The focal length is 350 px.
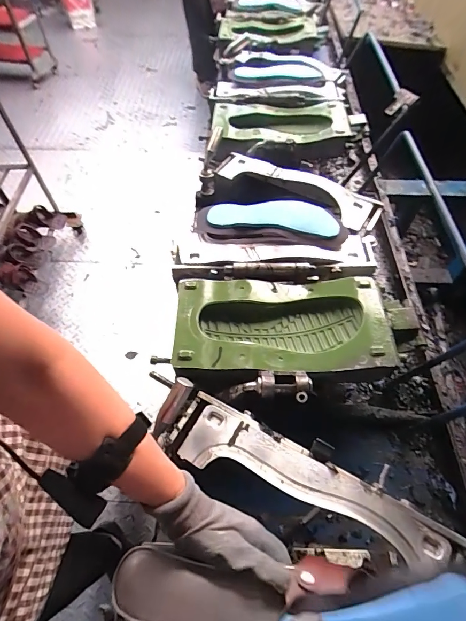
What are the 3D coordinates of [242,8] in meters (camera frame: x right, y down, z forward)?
(0.036, -1.113, 1.294)

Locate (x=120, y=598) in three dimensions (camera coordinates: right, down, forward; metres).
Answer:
(-0.120, 0.307, 0.374)

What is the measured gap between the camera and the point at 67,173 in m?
2.148

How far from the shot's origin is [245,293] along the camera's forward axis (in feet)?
1.967

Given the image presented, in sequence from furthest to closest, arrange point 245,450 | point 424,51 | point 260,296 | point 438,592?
point 424,51, point 260,296, point 245,450, point 438,592

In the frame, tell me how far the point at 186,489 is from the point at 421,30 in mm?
2178

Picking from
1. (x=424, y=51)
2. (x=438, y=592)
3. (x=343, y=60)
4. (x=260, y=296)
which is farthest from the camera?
(x=424, y=51)

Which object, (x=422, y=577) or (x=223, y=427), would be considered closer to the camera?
(x=422, y=577)

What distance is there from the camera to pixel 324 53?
1371 millimetres

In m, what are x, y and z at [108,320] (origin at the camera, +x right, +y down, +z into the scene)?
(-0.546, 0.043, 1.542)

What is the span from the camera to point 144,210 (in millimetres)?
1912

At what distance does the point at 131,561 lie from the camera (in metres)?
0.389

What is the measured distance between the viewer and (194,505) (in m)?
0.372

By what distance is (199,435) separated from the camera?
476mm

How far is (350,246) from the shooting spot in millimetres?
660

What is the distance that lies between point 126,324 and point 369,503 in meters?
1.275

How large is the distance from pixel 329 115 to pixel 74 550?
123.3cm

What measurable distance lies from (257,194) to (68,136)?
2041mm

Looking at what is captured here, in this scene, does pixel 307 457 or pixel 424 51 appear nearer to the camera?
pixel 307 457

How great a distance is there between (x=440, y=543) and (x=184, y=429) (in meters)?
0.335

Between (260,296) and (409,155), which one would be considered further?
(409,155)

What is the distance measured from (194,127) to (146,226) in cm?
81.7

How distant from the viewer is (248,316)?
605 mm
